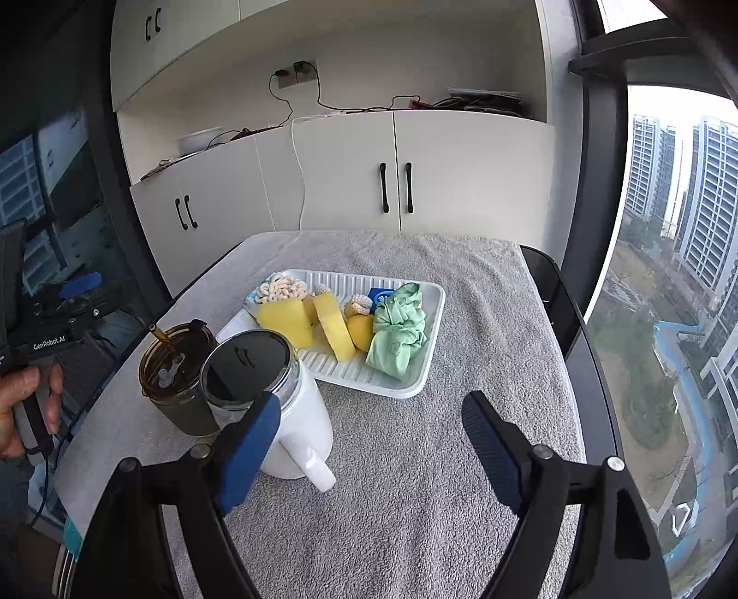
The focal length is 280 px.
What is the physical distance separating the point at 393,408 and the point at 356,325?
10.6 centimetres

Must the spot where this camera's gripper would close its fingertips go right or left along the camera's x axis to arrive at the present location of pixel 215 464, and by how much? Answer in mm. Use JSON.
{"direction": "left", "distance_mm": 46}

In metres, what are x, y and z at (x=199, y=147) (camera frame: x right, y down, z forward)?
(-0.630, -0.642, 0.762)

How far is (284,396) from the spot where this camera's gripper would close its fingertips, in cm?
7.2

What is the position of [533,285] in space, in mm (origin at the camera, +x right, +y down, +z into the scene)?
(285, -59, 430)

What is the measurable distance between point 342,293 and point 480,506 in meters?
0.353

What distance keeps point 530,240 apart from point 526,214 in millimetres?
75

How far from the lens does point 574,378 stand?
28.0cm

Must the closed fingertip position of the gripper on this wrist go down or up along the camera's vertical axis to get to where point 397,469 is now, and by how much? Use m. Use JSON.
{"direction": "down", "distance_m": 0.099}

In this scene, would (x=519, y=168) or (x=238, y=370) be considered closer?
(x=238, y=370)

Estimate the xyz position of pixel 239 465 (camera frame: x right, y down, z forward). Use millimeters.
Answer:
(-39, 44, 70)

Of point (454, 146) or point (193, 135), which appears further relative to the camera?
point (193, 135)

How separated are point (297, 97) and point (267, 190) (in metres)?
0.523

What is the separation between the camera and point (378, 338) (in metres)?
0.303

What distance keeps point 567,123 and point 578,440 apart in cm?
65.5

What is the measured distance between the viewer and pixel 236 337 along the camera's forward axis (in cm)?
20.6

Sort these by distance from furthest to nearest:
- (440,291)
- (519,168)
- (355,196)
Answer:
1. (355,196)
2. (519,168)
3. (440,291)

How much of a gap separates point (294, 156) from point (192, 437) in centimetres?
68.7

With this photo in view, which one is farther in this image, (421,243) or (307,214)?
(307,214)

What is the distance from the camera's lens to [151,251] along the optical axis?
3.313ft

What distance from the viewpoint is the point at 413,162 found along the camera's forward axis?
594 mm

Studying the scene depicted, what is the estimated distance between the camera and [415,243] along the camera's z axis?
57.4cm

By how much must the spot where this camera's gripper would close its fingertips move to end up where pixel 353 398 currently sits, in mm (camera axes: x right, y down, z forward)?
(-19, 48, 166)

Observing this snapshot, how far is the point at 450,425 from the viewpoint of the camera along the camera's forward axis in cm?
25.8

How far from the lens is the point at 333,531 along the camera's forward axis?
186mm

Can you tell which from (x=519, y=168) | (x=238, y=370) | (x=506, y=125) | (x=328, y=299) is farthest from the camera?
(x=519, y=168)

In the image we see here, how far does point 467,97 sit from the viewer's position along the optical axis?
0.544 metres
